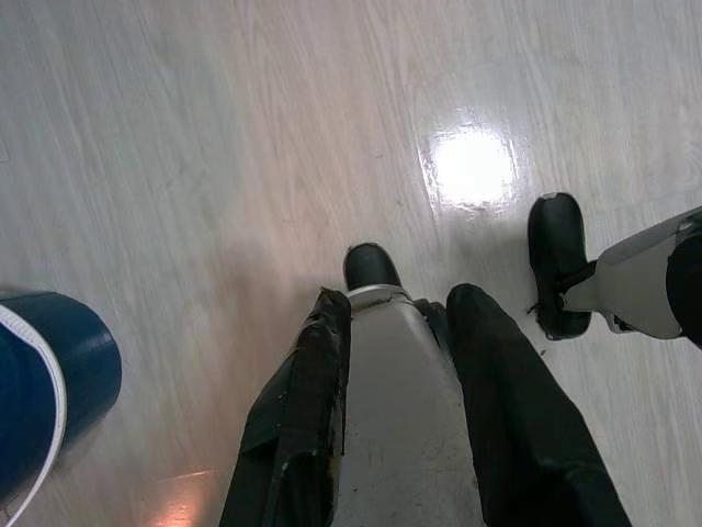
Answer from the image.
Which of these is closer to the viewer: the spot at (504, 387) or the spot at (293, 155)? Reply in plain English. Measured from the camera, the closer of the spot at (504, 387) and the spot at (293, 155) is the spot at (504, 387).
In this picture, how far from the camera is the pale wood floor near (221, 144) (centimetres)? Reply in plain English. The distance from the camera to the pale wood floor near (221, 144) comes out to 60.4 cm.
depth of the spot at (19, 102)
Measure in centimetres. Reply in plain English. In camera coordinates, the spot at (19, 102) has a depth of 59.9 cm.
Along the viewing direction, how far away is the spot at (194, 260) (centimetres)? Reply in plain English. The z-distance from the camera to the spot at (194, 260) is 62.6 cm.
